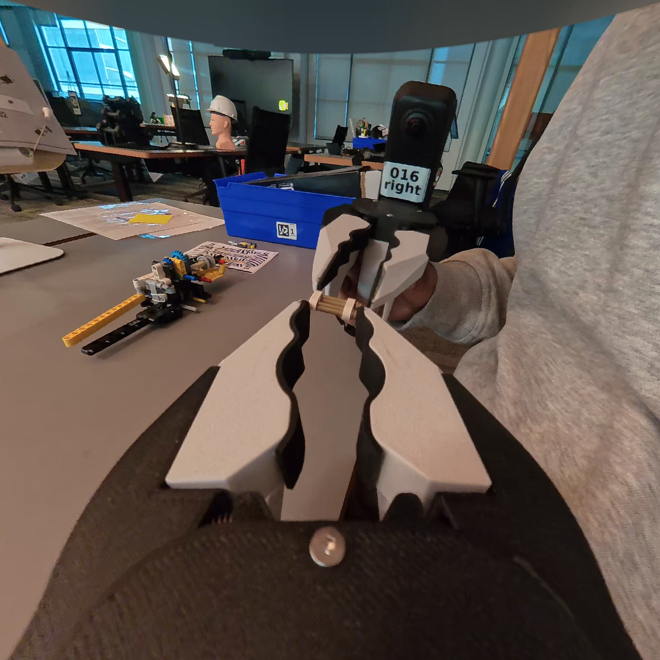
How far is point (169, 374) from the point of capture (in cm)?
27.5

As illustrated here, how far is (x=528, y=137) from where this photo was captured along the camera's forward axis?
12.227 ft

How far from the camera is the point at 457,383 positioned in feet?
0.294

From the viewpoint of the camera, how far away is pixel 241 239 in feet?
2.046

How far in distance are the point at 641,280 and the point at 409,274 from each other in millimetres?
104

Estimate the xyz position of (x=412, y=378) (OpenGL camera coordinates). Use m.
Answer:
(0.025, -0.015, -0.091)

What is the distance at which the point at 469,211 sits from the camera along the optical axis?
83.32 inches

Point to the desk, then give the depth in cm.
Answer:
(49, 388), 24.9 cm

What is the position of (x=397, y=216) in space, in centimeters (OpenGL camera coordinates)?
(5.4, 8.9, -24.1)

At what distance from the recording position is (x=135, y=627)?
0.134ft

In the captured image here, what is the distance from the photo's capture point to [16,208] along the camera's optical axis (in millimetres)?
3182

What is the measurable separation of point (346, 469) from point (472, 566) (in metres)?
0.171

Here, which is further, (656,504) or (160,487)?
(656,504)

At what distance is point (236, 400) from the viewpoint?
0.084 m

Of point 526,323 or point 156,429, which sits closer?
point 156,429

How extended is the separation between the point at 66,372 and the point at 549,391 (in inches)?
14.69

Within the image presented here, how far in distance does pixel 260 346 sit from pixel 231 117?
3.448 meters

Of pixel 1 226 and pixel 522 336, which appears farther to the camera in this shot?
pixel 1 226
